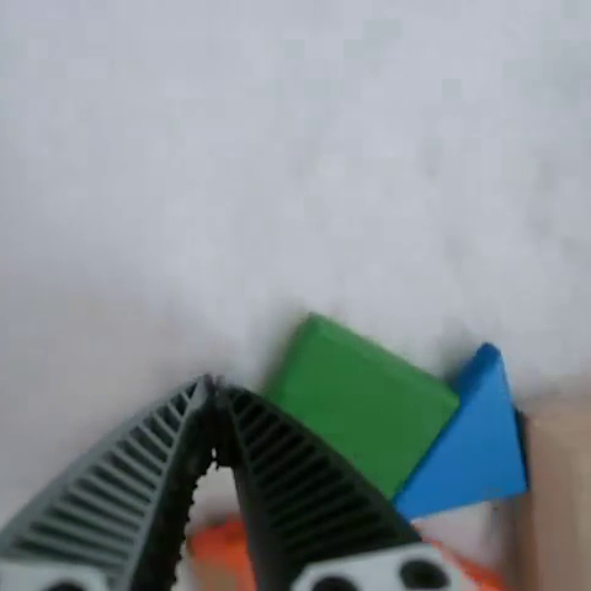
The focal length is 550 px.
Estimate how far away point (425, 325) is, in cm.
12.2
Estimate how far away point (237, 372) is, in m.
0.124
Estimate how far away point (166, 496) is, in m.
0.092
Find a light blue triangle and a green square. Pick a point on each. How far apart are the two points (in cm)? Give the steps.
Light blue triangle: at (473, 464), depth ≈ 12.0 cm
Green square: at (377, 409), depth ≈ 11.7 cm
Difference across the image ≈ 2.5 cm
Depth difference = 12.0 − 11.7 = 0.3 cm
Straight-line distance = √(difference across the image² + depth difference²) = √(2.5² + 0.3²) = 2.5 cm
